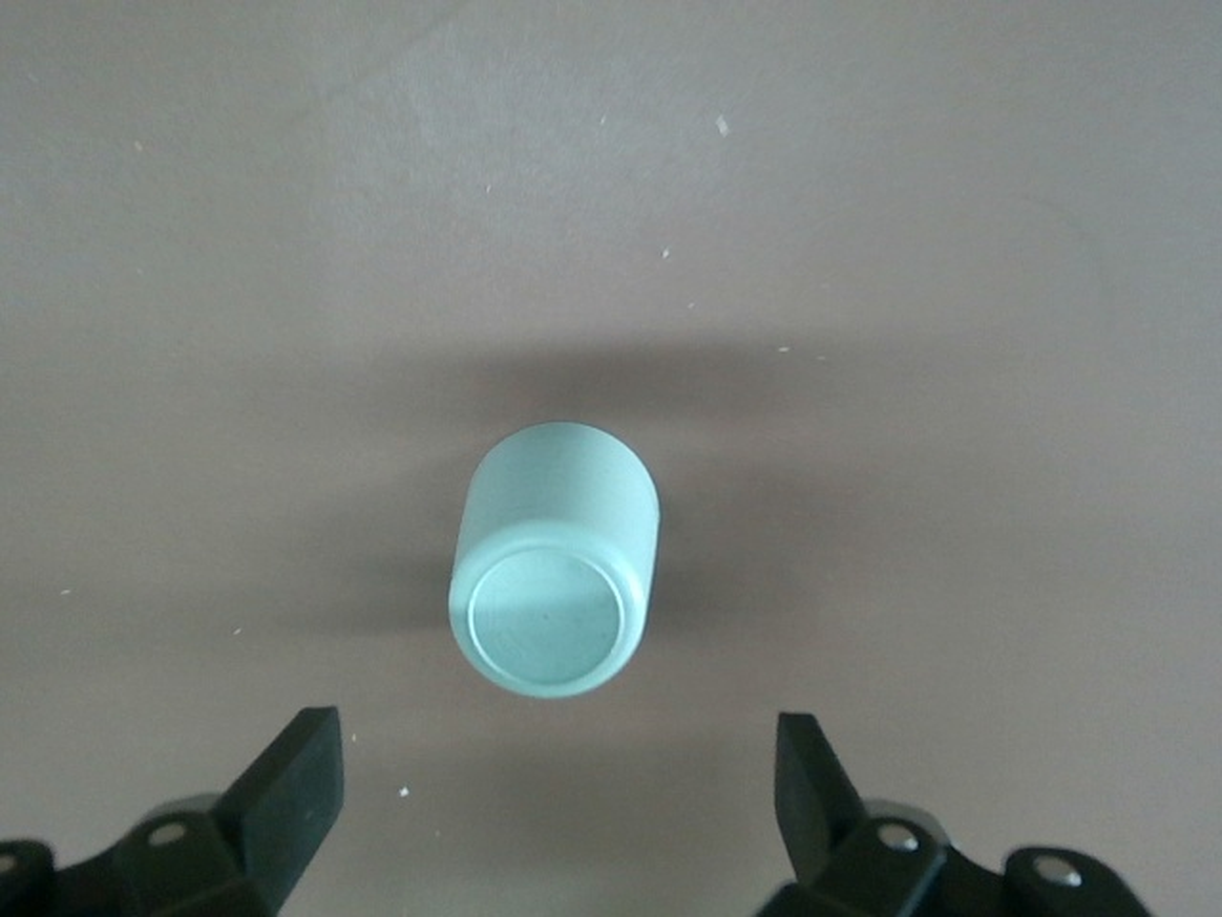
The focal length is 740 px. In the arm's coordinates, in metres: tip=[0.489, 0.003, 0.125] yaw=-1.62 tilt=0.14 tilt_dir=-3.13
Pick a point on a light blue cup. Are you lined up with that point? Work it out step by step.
Light blue cup: pixel (558, 535)
Going straight down, the gripper lands at: (574, 635)
Error right in the picture: about -0.003 m
Error up in the picture: about 0.030 m
Picture right, in the arm's axes = (cos(yaw), sin(yaw)) = (cos(-1.62), sin(-1.62)) = (-0.049, -0.999)
Picture up, in the arm's axes = (-sin(yaw), cos(yaw)) = (0.999, -0.049)
Move = error right * picture right + error up * picture up = -0.003 * (-0.049, -0.999) + 0.030 * (0.999, -0.049) = (0.030, 0.002) m
New position = tip + move = (0.489, 0.003) + (0.030, 0.002) = (0.519, 0.005) m
Length of the move = sqrt(0.030^2 + 0.002^2) = 0.030 m
Lined up (within 0.02 m)? 0.030 >= 0.02, so no
